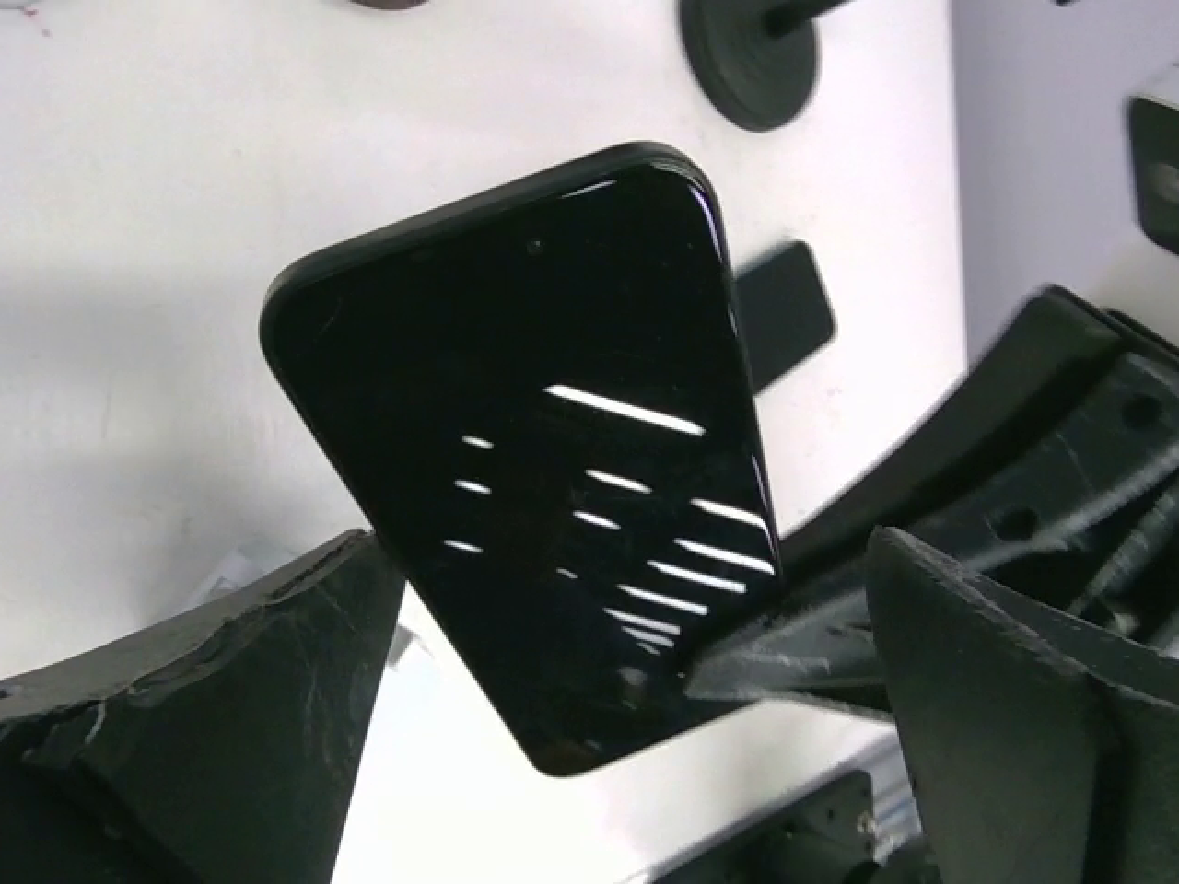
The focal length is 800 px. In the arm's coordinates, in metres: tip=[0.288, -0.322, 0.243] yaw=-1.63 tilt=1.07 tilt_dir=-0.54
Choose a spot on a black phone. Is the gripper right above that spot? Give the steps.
Black phone: at (505, 354)
Spot straight below the gripper: (628, 547)
Gap right in the picture ≈ -0.033 m
Gap up in the picture ≈ 0.032 m
Picture right, in the arm's axes = (cos(yaw), sin(yaw)) = (cos(-1.63), sin(-1.63)) = (-0.059, -0.998)
Picture up, in the arm's axes = (-sin(yaw), cos(yaw)) = (0.998, -0.059)
Move = gap right · picture right + gap up · picture up = -0.033 · (-0.059, -0.998) + 0.032 · (0.998, -0.059) = (0.034, 0.031) m
Target = tip + move = (0.288, -0.322) + (0.034, 0.031) = (0.322, -0.291) m
Distance to move = √(0.034² + 0.031²) = 0.046 m
Lined up (within 0.02 m)? 0.046 ≥ 0.02, so no
